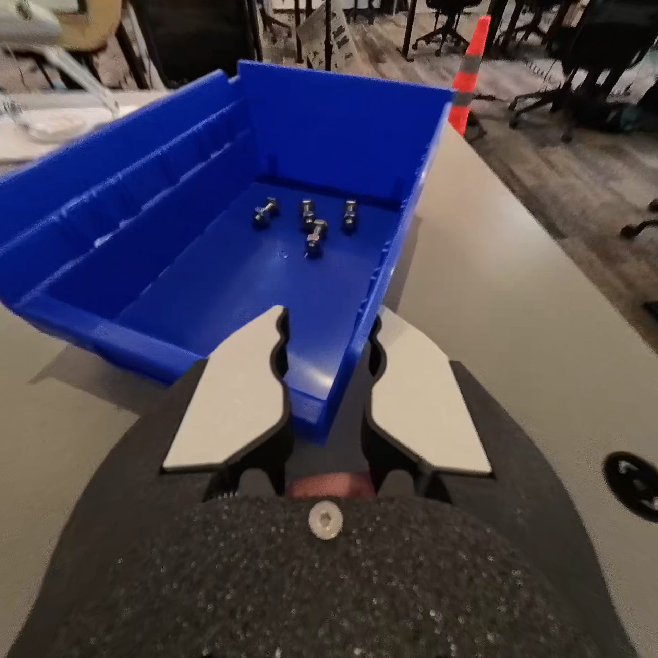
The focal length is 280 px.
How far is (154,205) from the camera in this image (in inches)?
8.93

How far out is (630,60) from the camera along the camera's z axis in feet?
6.01

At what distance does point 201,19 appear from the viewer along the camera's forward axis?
1.27 meters

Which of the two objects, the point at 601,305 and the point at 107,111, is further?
the point at 107,111

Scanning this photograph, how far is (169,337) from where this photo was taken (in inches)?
8.33

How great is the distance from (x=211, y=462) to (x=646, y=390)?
0.28 metres

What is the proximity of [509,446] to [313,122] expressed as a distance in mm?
329

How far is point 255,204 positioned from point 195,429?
0.962ft

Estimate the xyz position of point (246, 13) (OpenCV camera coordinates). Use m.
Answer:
(-0.385, -1.476, 1.290)

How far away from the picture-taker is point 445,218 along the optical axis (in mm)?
303

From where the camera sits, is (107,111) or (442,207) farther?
(107,111)

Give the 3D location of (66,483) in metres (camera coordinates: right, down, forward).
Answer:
(-0.150, 0.088, 0.158)

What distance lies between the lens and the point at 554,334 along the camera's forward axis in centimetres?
21.7

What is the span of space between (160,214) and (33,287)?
0.10m

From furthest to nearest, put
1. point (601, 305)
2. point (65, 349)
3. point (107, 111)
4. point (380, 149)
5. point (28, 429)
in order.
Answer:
point (107, 111)
point (380, 149)
point (601, 305)
point (65, 349)
point (28, 429)

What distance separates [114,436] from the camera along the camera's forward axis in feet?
0.57

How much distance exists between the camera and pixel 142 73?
1967 millimetres

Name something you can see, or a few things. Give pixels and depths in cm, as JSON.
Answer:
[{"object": "open bin", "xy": [338, 117], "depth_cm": 27.3}, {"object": "orange cone", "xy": [470, 71], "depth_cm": 123.9}]
